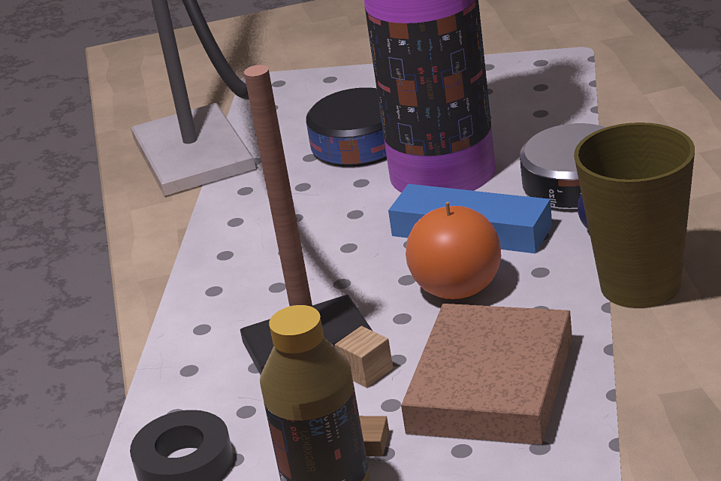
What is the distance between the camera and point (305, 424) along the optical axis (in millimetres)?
904

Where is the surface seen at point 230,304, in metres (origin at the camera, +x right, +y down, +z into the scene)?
(-0.097, 0.047, 1.157)

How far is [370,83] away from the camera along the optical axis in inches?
56.62

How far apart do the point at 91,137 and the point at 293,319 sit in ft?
6.371

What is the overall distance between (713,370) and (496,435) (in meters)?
0.154

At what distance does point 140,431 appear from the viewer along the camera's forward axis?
101.0 cm

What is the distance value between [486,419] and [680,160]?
23.7 cm

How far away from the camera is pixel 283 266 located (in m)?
1.058

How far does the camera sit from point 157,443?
100.2 cm

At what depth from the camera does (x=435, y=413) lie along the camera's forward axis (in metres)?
0.984

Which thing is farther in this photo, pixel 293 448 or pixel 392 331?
pixel 392 331

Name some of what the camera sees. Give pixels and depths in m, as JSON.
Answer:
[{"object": "cup", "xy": [637, 209], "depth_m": 1.028}, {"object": "can", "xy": [347, 128], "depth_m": 1.294}]

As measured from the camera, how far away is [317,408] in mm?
899

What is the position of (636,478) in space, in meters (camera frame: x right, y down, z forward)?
(0.167, 0.144, 0.937)

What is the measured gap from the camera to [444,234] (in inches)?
42.81

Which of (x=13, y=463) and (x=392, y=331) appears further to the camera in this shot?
(x=13, y=463)

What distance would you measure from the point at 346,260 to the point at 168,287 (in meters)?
0.138

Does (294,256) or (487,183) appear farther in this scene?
(487,183)
